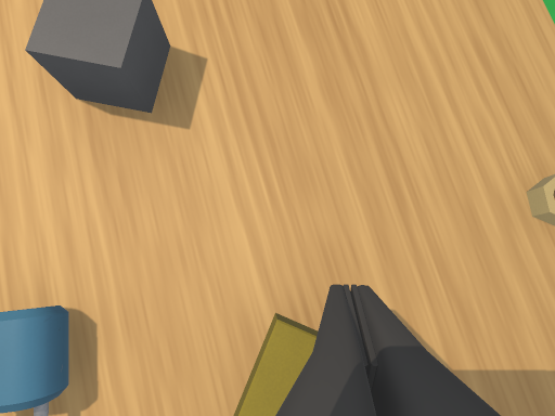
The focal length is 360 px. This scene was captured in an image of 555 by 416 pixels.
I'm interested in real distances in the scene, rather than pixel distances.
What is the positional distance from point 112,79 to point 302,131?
8.0cm

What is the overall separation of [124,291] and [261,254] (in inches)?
2.28

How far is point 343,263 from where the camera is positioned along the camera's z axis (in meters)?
0.150

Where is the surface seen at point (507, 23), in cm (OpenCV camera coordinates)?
(11.4, -9.2, 17.6)

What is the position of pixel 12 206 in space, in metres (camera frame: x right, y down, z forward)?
(-0.112, -0.001, 0.151)

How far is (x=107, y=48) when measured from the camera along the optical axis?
0.420 feet

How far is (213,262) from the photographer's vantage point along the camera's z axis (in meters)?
0.149

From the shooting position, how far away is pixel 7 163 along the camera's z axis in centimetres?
15.4

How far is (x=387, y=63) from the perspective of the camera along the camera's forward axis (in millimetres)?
170

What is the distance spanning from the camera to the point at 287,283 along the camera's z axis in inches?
5.82

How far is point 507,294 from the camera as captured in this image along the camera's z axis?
0.491 ft

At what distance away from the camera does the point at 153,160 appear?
0.513ft

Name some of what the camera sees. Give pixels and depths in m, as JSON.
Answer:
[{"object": "block", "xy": [102, 50], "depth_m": 0.128}, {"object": "plug", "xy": [33, 358], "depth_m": 0.119}]

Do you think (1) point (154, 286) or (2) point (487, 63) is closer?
(1) point (154, 286)

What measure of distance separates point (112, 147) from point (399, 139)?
0.422 ft

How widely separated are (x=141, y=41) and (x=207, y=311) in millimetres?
110

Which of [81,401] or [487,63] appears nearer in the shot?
[81,401]
